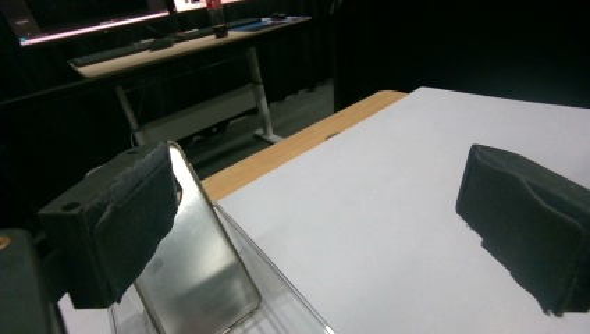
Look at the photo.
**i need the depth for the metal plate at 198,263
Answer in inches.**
9.9 inches

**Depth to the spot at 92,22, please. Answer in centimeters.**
127.0 centimeters

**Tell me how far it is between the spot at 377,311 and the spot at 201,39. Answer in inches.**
53.9 inches

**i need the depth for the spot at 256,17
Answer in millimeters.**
2089 millimeters

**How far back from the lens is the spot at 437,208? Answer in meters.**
0.332 meters

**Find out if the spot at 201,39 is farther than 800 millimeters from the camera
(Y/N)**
Y

